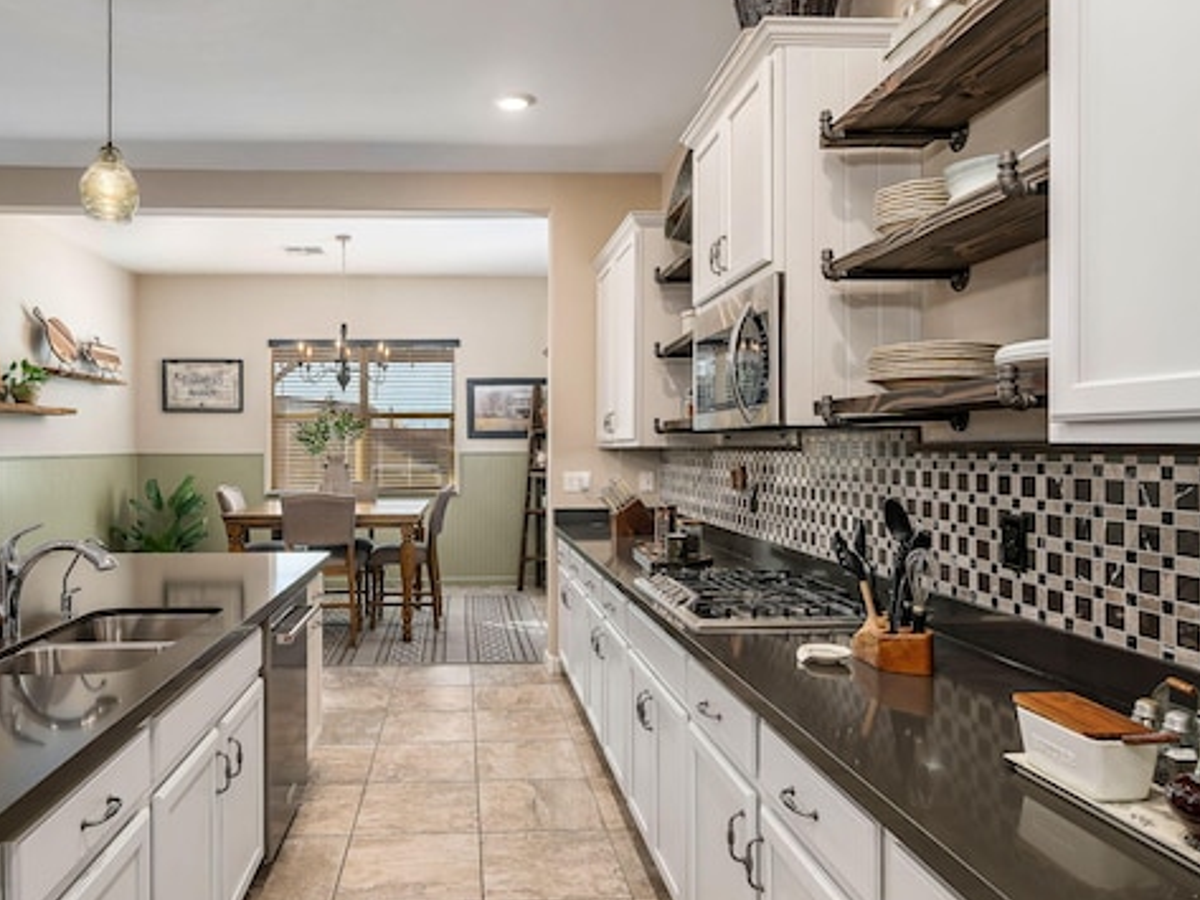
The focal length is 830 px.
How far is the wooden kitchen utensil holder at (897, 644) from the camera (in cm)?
158.5
